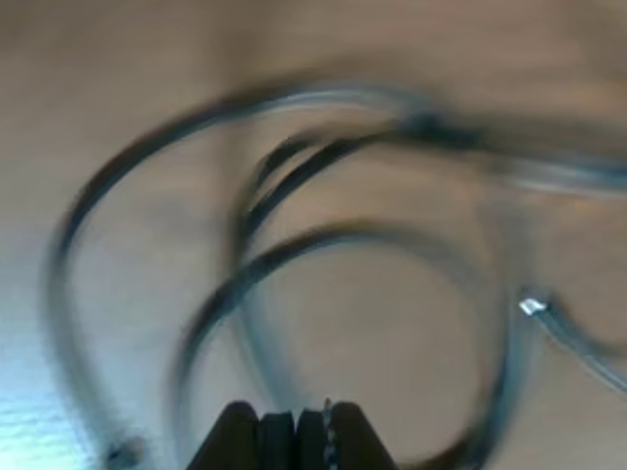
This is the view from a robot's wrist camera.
Pixel (x=104, y=61) sits 20.6 centimeters from the camera.
The direct distance between pixel (x=104, y=61) and pixel (x=495, y=149) works out to 14.0 centimeters.
Pixel (x=82, y=37) sits 20.3 centimeters from the camera.
Pixel (x=117, y=403) has a depth from the camera of 22.6 centimeters.
The direct distance between pixel (x=376, y=145) and pixel (x=360, y=275) works out to 4.5 centimeters.
Relative to the camera, pixel (x=495, y=149) sits at a depth of 26.4 centimeters.
Pixel (x=360, y=275) appears at a camera distance of 25.1 centimeters.
